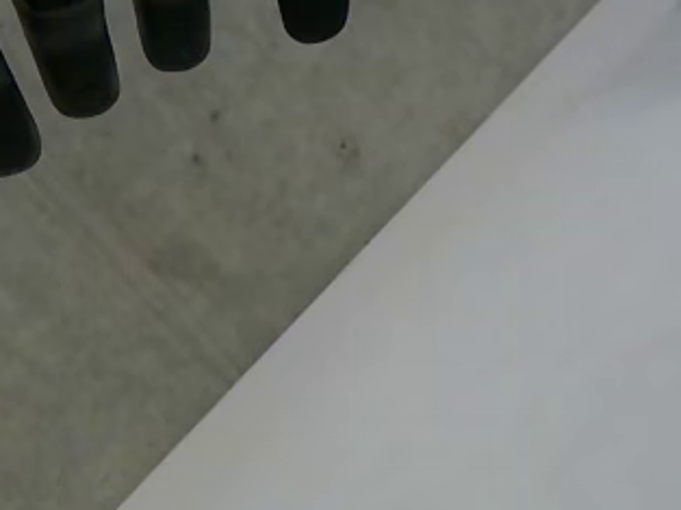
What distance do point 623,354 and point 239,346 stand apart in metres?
0.410

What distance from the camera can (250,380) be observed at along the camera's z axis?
673 millimetres

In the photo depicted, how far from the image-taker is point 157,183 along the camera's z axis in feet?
2.264

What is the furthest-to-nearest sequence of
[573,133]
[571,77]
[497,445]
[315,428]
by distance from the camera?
[571,77]
[573,133]
[315,428]
[497,445]

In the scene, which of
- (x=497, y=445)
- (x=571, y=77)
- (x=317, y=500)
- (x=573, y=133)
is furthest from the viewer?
(x=571, y=77)

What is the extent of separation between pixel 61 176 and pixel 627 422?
48.3cm

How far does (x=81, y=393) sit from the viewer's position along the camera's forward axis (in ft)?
2.130

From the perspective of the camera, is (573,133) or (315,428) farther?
(573,133)

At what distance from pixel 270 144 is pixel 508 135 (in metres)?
0.201

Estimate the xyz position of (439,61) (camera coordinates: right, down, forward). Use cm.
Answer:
(9.2, -17.7, 82.1)

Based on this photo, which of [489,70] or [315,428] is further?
[489,70]

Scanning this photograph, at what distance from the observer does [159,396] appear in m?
0.676

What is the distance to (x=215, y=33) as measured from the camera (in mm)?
722

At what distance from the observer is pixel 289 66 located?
2.462ft

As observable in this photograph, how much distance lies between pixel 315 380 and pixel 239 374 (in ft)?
0.498

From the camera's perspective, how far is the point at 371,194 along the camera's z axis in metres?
0.778

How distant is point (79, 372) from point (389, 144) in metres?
0.340

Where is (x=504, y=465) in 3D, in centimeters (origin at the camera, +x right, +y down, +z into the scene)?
(6.8, 8.7, 34.6)

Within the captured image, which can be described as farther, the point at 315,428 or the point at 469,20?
the point at 469,20

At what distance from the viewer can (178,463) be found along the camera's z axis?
2.074 feet

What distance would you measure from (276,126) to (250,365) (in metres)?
0.203

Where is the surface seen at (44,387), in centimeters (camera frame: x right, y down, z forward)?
(-22.5, 10.0, 63.7)

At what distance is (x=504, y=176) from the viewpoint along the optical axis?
25.59 inches
